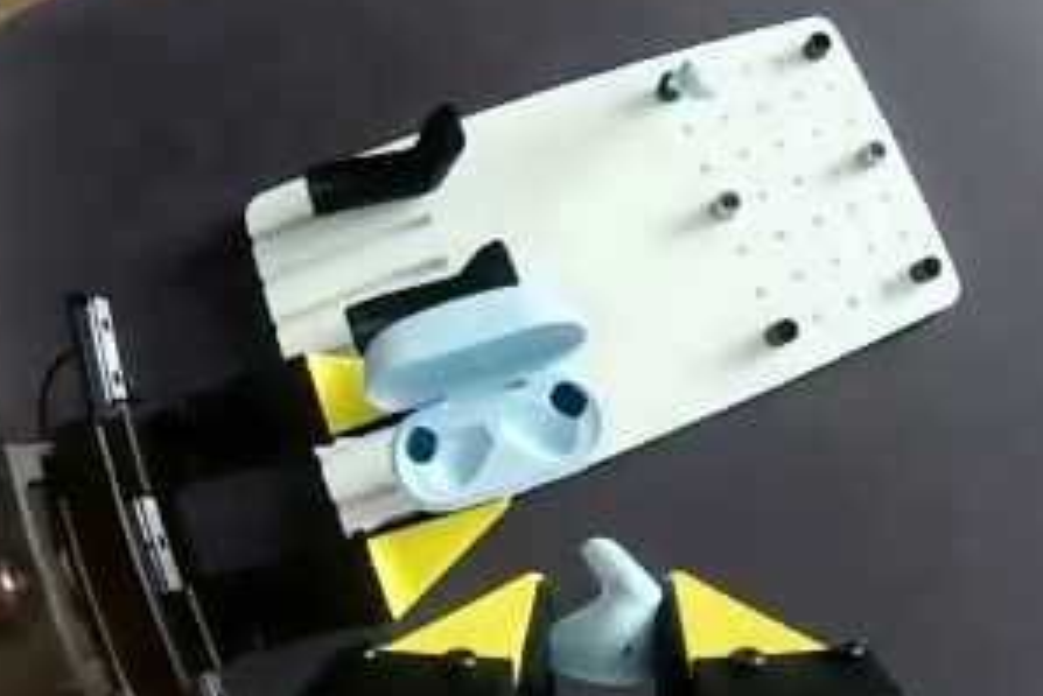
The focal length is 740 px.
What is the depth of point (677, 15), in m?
0.346
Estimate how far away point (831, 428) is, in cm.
31.8
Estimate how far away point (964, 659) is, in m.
0.307
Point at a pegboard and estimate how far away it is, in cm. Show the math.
Position in the image: (596, 176)
Edges: (540, 95), (666, 432)
Size in the image = √((666 - 540)² + (432 - 95)²) = 360 px
Real size ≈ 15.9 cm
Distance = focal length · real size / size in the image = 740 · 15.9 / 360 = 32.7 cm
